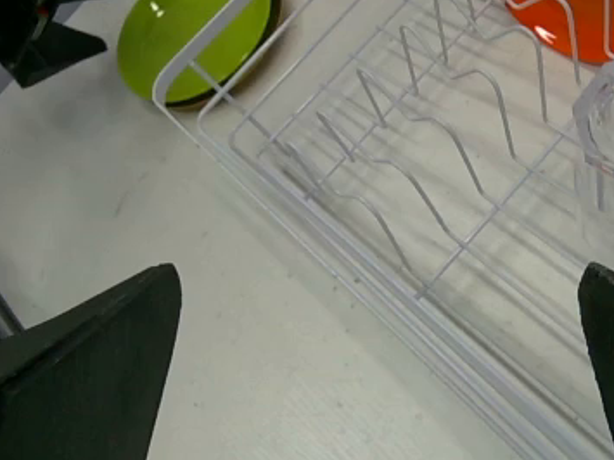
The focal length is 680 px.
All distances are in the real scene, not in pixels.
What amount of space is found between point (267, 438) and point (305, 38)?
0.31 metres

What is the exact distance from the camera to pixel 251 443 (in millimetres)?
425

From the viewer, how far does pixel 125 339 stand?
0.404 feet

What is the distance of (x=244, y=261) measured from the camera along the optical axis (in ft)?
1.59

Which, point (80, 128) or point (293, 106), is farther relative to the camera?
point (80, 128)

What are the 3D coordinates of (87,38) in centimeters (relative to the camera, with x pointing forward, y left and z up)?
(58.1, 18.3, 16.1)

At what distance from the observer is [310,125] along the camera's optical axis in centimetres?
50.9

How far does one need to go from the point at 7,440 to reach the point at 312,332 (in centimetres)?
35.3

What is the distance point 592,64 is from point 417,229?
0.507ft

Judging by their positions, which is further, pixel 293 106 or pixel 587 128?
pixel 293 106

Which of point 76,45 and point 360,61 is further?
point 76,45

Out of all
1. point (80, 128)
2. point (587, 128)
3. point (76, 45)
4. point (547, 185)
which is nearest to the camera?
point (587, 128)

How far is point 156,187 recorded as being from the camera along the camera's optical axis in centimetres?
55.9

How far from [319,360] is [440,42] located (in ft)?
0.77

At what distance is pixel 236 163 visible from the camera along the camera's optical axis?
1.732ft

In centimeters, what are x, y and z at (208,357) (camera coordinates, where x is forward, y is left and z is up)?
(46.7, 6.4, -8.3)

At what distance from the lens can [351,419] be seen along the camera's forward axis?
399 mm

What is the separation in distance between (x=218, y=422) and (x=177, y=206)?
0.17m

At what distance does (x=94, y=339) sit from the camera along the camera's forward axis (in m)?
0.11

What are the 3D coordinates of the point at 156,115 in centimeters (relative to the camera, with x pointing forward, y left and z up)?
(59.7, 12.9, 10.0)

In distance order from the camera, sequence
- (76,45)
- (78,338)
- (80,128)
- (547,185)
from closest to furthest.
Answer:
(78,338) → (547,185) → (76,45) → (80,128)

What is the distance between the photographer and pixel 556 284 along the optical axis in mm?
371

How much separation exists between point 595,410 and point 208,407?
23.8 centimetres
